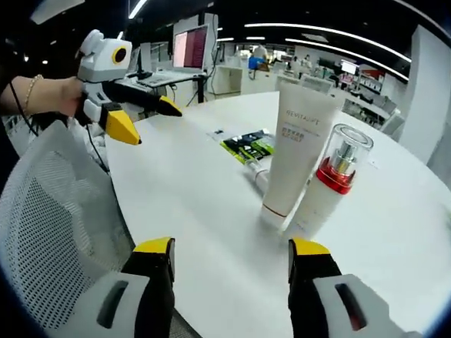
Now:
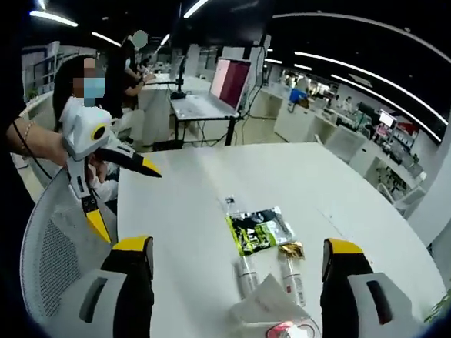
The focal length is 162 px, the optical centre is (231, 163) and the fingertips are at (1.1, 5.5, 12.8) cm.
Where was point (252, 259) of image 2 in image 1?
[259, 163]
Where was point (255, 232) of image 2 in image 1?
[252, 147]
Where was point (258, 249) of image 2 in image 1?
[261, 158]
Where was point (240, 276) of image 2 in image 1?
[253, 180]
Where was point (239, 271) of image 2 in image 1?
[250, 177]
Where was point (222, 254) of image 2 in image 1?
[228, 169]
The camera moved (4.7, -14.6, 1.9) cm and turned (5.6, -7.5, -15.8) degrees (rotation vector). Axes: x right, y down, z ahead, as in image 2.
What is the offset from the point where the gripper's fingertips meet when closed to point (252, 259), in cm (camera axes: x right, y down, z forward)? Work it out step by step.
Match in image 1: (259, 163)
Lens distortion: too large to triangulate
Depth by eye ≈ 29.2 cm
Right of the camera ≈ 4.5 cm
Down from the camera ≈ 20.0 cm
From the fingertips = (right, down, depth) - fingertips = (4.5, 20.0, 29.2) - (1.1, 5.5, 12.8) = (3.4, 14.5, 16.4) cm
If I closed now, would that point be between the fingertips? no
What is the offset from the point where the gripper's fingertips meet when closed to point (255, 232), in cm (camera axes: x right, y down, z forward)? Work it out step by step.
Match in image 1: (252, 147)
Lens distortion: too large to triangulate
Depth by eye ≈ 36.8 cm
Right of the camera ≈ 6.1 cm
Down from the camera ≈ 16.7 cm
From the fingertips = (right, down, depth) - fingertips = (6.1, 16.7, 36.8) - (1.1, 5.5, 12.8) = (5.0, 11.2, 24.0) cm
If I closed now, would that point be between the fingertips? no
